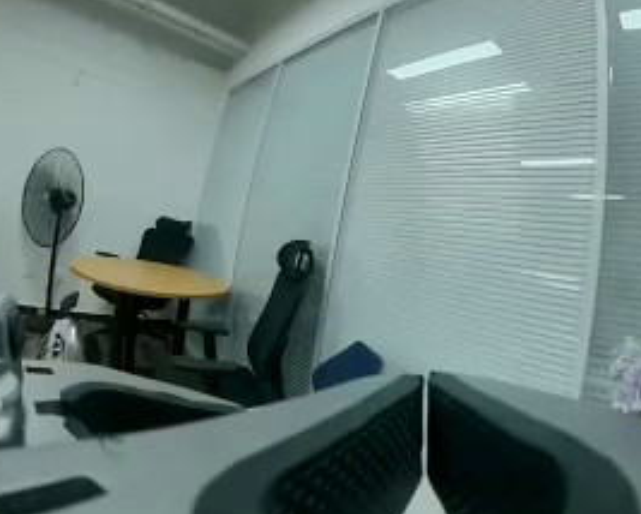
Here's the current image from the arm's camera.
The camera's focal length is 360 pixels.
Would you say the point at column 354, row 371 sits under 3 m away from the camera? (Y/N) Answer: Y
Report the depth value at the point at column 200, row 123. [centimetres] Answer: about 317 cm
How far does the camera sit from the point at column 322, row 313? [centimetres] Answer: about 162 cm
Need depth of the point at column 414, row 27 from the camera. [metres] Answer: about 1.34 m
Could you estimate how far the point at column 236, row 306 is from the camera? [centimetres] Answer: about 234 cm
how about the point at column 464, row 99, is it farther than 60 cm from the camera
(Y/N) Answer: Y
